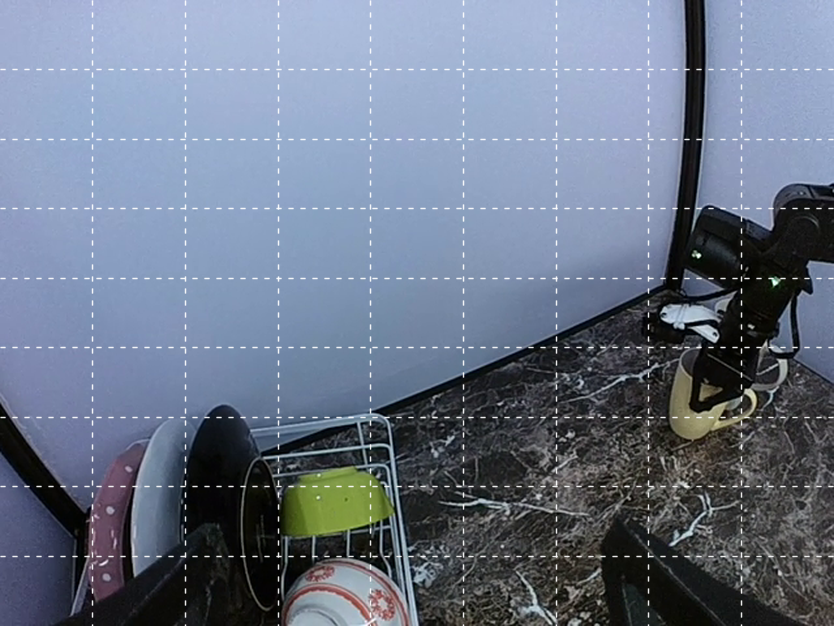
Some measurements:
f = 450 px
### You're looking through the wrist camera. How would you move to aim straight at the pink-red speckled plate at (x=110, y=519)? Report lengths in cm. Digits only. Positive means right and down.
-22.9, 16.3

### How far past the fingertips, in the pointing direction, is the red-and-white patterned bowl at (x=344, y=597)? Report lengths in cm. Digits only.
11.3

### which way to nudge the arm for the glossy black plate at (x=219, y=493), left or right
left

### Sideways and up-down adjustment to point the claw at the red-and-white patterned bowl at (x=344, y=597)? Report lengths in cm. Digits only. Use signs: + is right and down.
-4.9, 22.1

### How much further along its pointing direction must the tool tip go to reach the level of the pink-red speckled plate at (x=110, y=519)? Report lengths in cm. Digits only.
11.5

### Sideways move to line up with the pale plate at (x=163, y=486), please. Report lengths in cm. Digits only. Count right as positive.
-17.9

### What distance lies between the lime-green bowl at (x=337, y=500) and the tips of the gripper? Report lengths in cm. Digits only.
29.4

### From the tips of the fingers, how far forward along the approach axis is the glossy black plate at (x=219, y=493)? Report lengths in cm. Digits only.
13.4

